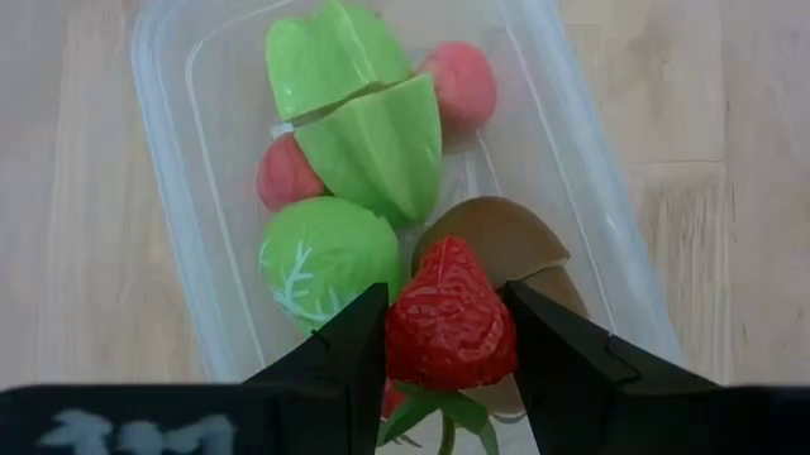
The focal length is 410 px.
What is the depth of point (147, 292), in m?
0.167
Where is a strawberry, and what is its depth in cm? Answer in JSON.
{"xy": [449, 331], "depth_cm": 8.4}
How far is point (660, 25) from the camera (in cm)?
16.0
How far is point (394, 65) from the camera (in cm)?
12.5
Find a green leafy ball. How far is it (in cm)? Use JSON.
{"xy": [324, 258], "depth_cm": 11.4}
